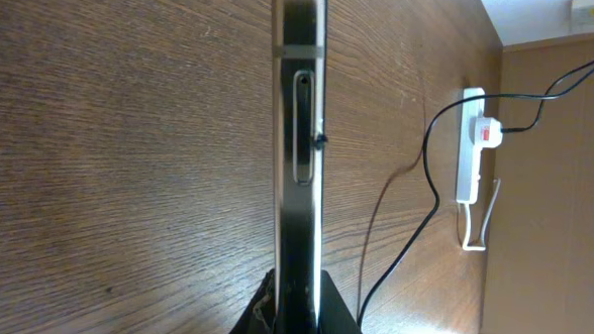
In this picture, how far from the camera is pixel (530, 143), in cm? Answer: 79.7
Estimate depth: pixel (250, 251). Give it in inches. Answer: 8.0
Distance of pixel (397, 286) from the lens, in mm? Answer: 394
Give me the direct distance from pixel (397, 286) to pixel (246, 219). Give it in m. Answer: 0.272
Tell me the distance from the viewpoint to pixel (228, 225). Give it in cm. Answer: 19.0
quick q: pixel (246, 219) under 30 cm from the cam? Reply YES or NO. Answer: YES
